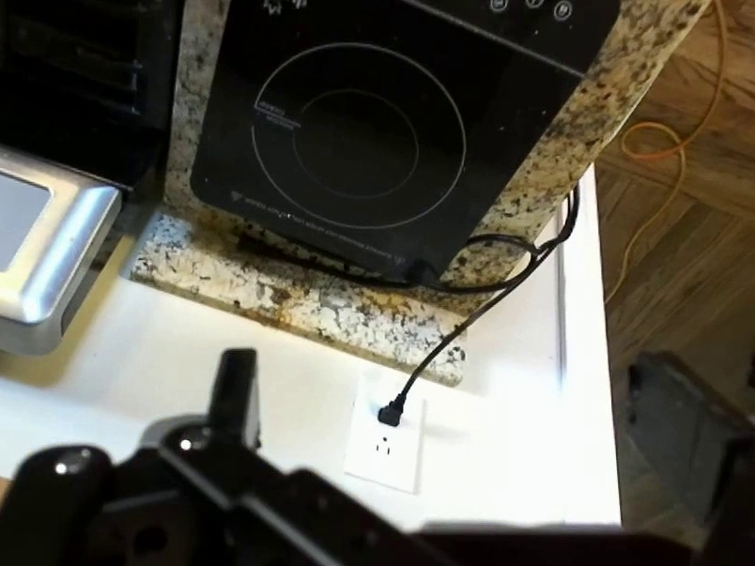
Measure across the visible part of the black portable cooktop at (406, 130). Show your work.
Actual size ~ 31.9 cm
Endpoints: (203, 130), (545, 130)
Size in the image = 545 - 203 = 342 px
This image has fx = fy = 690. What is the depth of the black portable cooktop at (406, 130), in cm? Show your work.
Depth = focal length * actual size / size in the image = 690 * 31.9 / 342 = 64.4 cm
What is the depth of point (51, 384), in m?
0.706
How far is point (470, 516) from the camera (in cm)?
74.3
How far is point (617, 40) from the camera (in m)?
0.597
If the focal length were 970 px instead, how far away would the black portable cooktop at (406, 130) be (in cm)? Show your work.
Depth = focal length * actual size / size in the image = 970 * 31.9 / 342 = 90.5 cm
